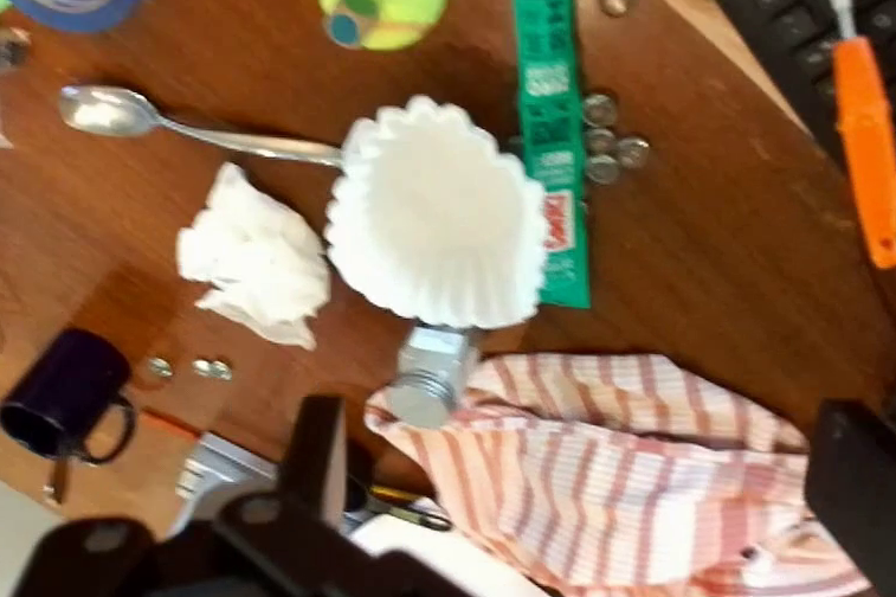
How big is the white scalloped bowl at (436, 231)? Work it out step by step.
True size ≈ 12.6 cm
Opposite edges: (334, 186), (544, 240)
Apparent size = √((544 − 334)² + (240 − 186)²) = 217 px
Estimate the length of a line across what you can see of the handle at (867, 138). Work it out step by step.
True size ≈ 10.1 cm
Opposite edges: (850, 40), (890, 267)
Apparent size = √((890 − 850)² + (267 − 40)²) = 230 px
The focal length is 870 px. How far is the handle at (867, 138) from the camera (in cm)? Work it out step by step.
Distance = focal length × true size / apparent size = 870 × 10.1 / 230 = 38.2 cm
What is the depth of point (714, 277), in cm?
53.9
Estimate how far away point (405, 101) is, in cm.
52.2
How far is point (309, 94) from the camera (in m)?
0.540
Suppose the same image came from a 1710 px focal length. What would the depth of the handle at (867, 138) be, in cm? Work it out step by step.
Distance = focal length × true size / apparent size = 1710 × 10.1 / 230 = 75.1 cm
